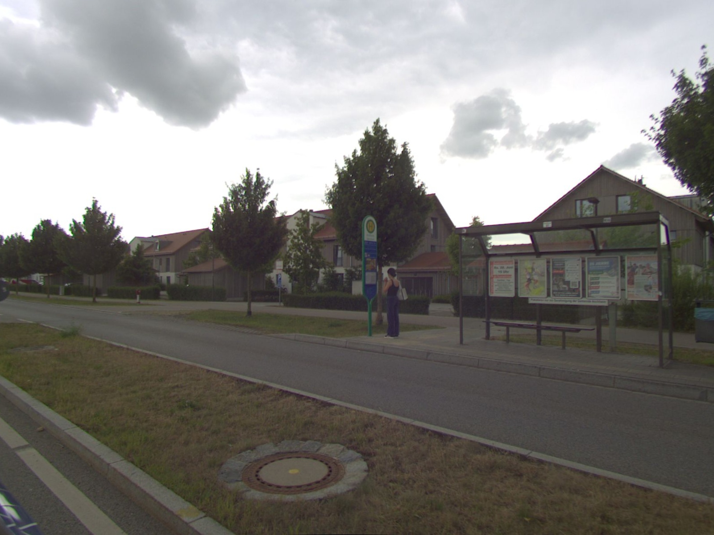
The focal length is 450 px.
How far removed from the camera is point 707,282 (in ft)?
42.5

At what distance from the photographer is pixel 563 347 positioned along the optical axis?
379 inches

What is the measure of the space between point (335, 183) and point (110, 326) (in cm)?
817

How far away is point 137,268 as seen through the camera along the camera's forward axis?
1977 inches

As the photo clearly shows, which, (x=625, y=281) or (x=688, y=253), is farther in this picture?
(x=688, y=253)

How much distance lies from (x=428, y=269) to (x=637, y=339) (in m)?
27.0

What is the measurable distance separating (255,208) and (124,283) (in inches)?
1552

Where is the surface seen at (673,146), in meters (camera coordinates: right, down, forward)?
(6.36, -2.37, 9.12)

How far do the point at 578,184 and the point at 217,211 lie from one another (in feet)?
89.5

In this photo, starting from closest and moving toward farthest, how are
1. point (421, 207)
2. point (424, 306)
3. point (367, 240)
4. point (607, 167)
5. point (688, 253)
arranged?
point (367, 240) → point (421, 207) → point (424, 306) → point (688, 253) → point (607, 167)

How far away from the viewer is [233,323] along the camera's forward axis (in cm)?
1580

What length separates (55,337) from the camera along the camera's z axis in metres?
9.70

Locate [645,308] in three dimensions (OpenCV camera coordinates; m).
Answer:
(9.08, 1.27, 14.32)

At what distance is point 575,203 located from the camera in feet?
115

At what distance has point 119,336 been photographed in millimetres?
10984

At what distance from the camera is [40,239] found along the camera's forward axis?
128 feet

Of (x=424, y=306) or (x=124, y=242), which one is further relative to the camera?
(x=124, y=242)

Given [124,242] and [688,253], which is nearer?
[688,253]

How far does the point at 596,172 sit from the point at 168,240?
221 ft

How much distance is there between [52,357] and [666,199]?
118ft

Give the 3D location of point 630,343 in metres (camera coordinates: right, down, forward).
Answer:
(6.66, 1.80, 11.04)

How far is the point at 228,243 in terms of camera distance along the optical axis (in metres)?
18.5

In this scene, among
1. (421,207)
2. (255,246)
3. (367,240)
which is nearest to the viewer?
(367,240)
